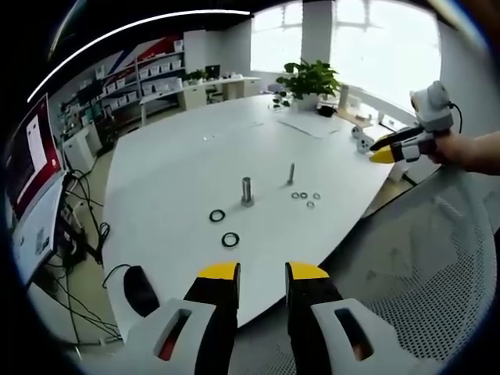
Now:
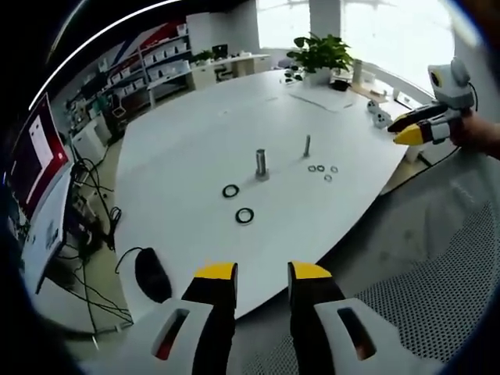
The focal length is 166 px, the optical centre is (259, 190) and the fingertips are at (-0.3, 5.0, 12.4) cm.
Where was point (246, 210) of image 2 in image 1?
[231, 234]
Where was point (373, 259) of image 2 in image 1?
[357, 279]
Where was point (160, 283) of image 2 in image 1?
[149, 301]
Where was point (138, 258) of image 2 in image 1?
[127, 274]
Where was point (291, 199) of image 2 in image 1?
[274, 225]
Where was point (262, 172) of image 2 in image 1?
[248, 199]
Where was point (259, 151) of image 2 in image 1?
[245, 179]
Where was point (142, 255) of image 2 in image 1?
[130, 272]
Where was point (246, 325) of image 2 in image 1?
[240, 337]
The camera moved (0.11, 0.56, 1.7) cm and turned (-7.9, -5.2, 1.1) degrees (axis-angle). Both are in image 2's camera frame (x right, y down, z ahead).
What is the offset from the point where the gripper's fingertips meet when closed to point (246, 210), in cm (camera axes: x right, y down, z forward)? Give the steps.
Same point in image 1: (231, 234)
Lens distortion: small
Without the rotation = (231, 234) rotated by (7.9, 5.2, -1.1) degrees = (247, 210)
Parallax in x = 247 − 246 = 1 px, too small to triangulate
Depth by eye ≈ 31.2 cm
Right of the camera = (x − centre x) × depth ÷ focal length = (246 − 259) × 31.2 ÷ 166 = -2.4 cm
Down from the camera = (y − centre y) × depth ÷ focal length = (210 − 190) × 31.2 ÷ 166 = 3.8 cm
From the fingertips = (right, down, depth) − fingertips = (-2.4, 3.8, 31.2) − (-0.3, 5.0, 12.4) = (-2.1, -1.2, 18.8) cm
Would closing now pinch that exact spot? no
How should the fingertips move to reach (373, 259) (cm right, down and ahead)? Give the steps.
Same point in image 1: (357, 279)
Lens distortion: too large to triangulate
Depth by eye ≈ 21.8 cm
Right of the camera ≈ 19.7 cm
Down from the camera ≈ 12.0 cm
From the fingertips = (right, down, depth) − fingertips = (19.7, 12.0, 21.8) − (-0.3, 5.0, 12.4) = (20.0, 7.0, 9.4) cm
Would closing now pinch that exact spot? no
